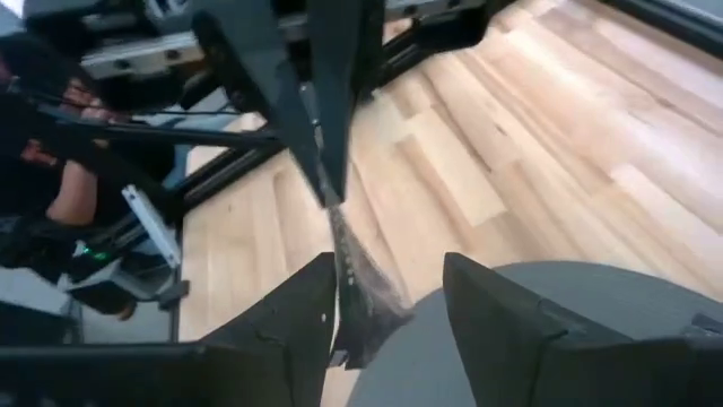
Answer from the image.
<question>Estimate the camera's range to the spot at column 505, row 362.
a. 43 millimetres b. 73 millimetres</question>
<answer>b</answer>
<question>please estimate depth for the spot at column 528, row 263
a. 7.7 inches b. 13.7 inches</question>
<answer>b</answer>
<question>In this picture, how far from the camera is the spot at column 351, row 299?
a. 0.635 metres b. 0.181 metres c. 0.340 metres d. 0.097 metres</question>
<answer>d</answer>
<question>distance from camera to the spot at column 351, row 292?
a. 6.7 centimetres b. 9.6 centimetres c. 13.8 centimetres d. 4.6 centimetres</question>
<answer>b</answer>
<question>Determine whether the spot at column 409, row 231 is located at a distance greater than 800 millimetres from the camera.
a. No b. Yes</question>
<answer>a</answer>
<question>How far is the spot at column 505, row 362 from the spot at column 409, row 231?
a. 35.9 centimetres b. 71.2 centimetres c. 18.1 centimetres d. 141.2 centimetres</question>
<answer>a</answer>
